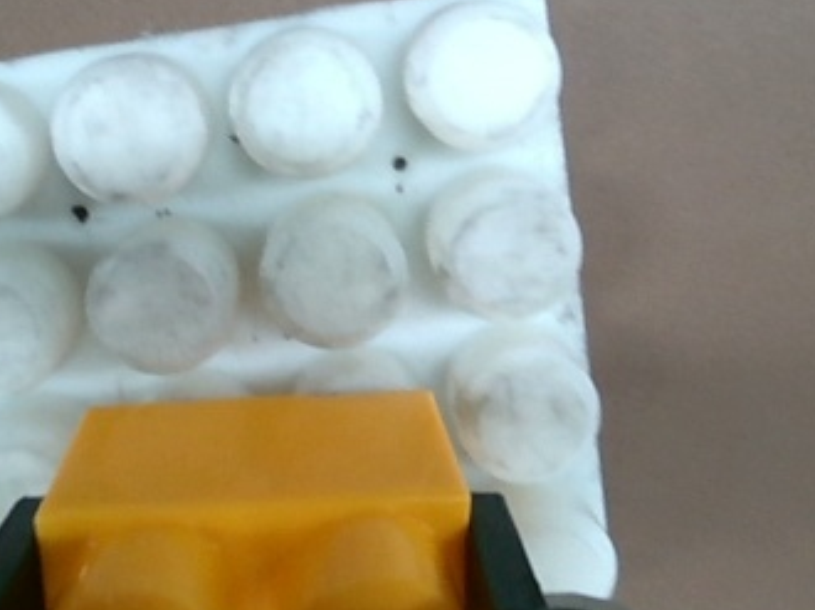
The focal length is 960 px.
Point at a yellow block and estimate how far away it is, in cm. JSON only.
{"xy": [235, 544], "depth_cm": 13.6}
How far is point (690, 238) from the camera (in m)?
0.194
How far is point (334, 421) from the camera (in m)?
0.160
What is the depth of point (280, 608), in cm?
13.4
